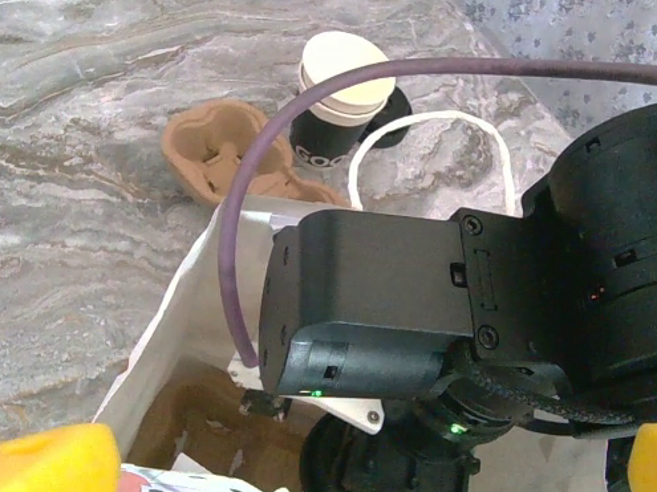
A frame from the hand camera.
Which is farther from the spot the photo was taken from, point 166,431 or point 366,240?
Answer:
point 166,431
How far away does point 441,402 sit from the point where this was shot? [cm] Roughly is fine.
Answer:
roughly 21 centimeters
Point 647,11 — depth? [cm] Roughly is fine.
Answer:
roughly 64 centimeters
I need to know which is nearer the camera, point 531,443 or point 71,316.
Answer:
point 531,443
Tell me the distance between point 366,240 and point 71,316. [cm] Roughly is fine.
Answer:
roughly 36 centimeters
